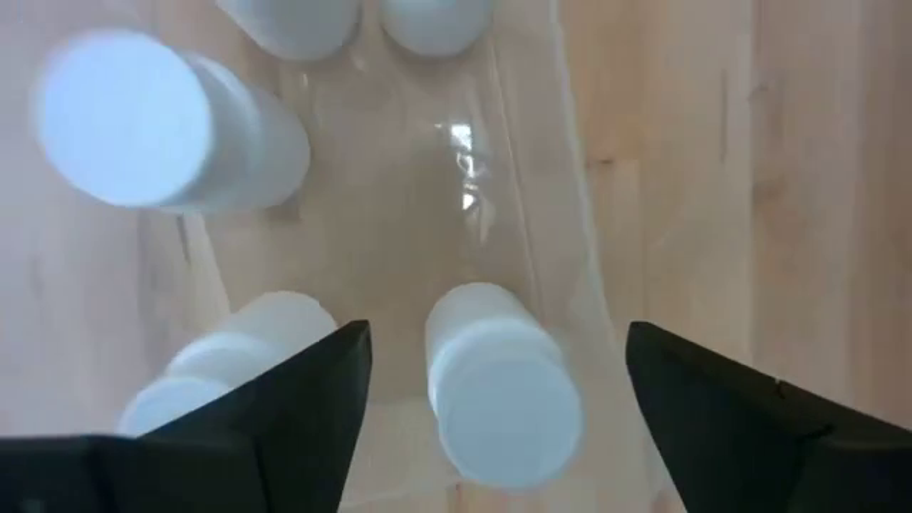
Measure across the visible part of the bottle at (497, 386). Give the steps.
True span: about 3.5 cm
Opposite edges: (431, 405), (565, 367)
Span in the image = sqrt((565 - 431)^2 + (405 - 367)^2) = 139 px
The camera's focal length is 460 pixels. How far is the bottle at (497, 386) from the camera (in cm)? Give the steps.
Depth = focal length * true span / span in the image = 460 * 3.5 / 139 = 11.6 cm
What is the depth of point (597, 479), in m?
0.202
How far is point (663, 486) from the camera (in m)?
0.205
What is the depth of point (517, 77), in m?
0.177
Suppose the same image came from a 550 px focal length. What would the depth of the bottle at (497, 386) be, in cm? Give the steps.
Depth = focal length * true span / span in the image = 550 * 3.5 / 139 = 13.8 cm
